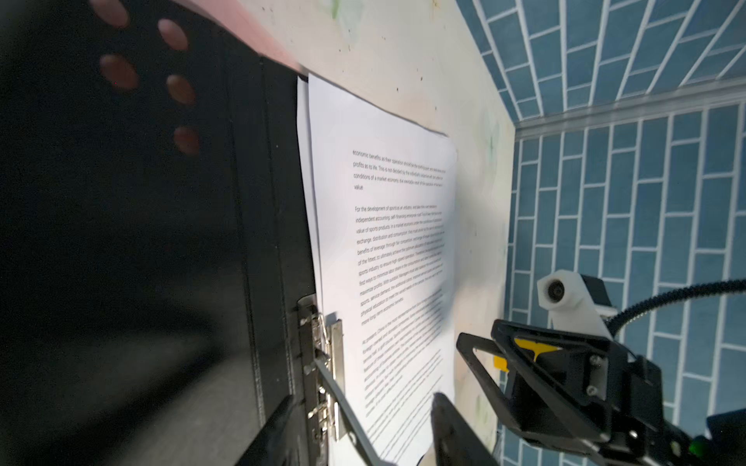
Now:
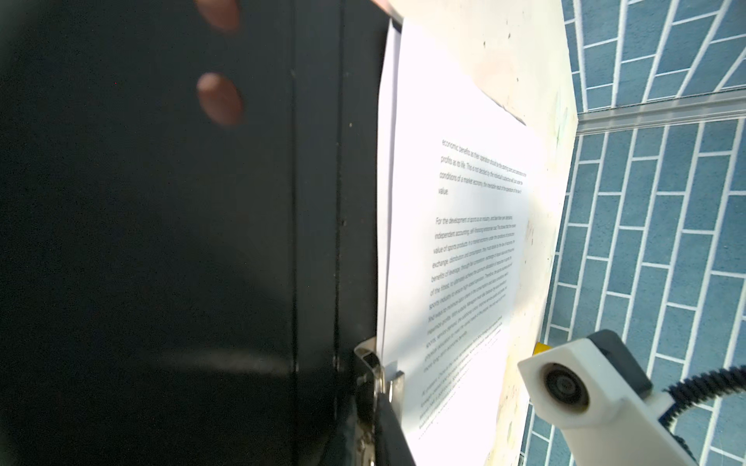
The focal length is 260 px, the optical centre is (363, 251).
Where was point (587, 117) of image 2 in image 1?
[523, 125]
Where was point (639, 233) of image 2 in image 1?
[574, 221]
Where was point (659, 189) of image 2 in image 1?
[585, 182]
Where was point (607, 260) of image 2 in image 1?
[552, 246]
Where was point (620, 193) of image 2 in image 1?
[556, 188]
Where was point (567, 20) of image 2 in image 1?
[484, 52]
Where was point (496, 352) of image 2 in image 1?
[446, 328]
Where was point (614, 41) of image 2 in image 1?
[527, 65]
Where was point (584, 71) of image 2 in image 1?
[511, 88]
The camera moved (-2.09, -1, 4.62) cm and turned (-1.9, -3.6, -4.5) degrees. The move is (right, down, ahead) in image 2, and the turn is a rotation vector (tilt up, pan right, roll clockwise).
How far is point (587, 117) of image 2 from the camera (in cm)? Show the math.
In image 1: (523, 125)
Lens distortion: small, but non-square pixels can throw off triangulation
Depth by eye ≈ 53.7 cm
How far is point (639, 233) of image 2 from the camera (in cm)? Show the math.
In image 1: (574, 221)
Lens distortion: small
Corrected for the turn = (574, 221) rotated by (1.9, 3.6, 4.5) degrees = (606, 229)
Shift in x = 606 - 639 = -33 px
Pixels from centre = 606 - 363 = 243 px
Depth = (focal length * move right - pixels from centre * move ahead) / shift = (260 * (-2.09) - 243 * 4.62) / (-33) = (-543.4 - 1122.66) / (-33) = -1666.06 / (-33) = 50.5 cm
